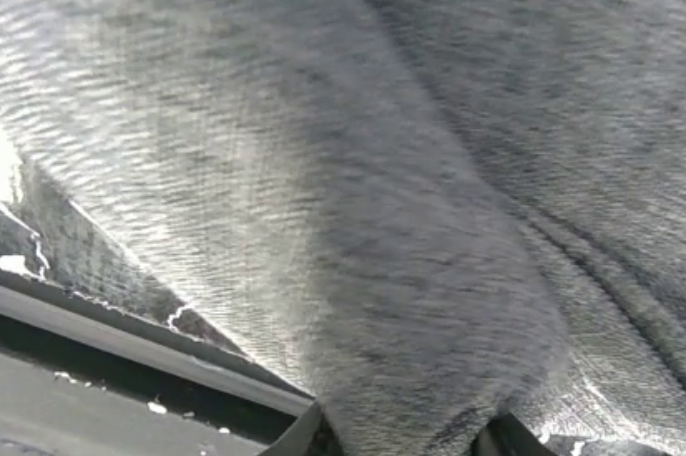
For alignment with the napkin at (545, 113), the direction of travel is right.
